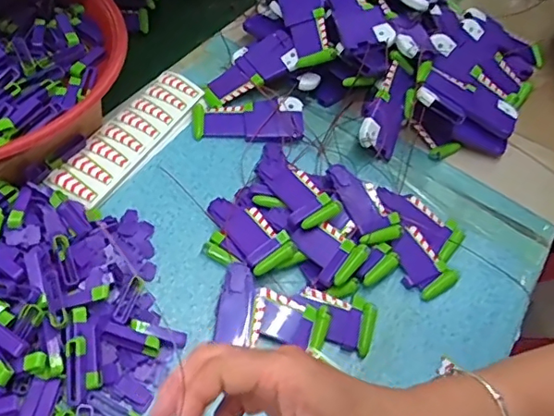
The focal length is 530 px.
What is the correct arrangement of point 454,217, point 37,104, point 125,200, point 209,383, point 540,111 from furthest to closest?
point 540,111, point 454,217, point 125,200, point 37,104, point 209,383

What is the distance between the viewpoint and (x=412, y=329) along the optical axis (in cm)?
48.6

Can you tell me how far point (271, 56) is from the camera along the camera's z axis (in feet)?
1.917

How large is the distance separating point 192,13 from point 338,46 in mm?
238

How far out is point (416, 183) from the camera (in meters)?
0.584

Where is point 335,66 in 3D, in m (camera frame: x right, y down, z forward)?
(0.063, -0.156, 0.586)

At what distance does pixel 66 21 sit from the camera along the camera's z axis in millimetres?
503

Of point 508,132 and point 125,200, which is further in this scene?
point 508,132

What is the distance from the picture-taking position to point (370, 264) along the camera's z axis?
497 mm

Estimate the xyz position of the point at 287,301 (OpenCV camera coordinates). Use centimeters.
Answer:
(0.7, 7.8, 45.8)

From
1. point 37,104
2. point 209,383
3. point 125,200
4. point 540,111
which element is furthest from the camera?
point 540,111

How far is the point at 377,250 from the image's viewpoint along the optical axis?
50.7 cm

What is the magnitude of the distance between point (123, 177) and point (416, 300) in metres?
0.291

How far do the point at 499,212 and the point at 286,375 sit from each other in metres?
0.377

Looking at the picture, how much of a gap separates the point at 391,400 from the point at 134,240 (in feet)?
0.857

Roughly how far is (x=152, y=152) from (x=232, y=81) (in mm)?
130

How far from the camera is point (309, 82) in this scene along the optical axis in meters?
0.591

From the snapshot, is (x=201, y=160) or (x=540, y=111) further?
(x=540, y=111)

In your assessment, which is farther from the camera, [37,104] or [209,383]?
[37,104]

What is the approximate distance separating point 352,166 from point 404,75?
0.127 metres

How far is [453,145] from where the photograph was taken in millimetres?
600

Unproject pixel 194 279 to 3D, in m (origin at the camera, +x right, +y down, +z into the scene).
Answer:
(-0.073, 0.062, 0.470)

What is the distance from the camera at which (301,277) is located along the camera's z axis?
19.10 inches
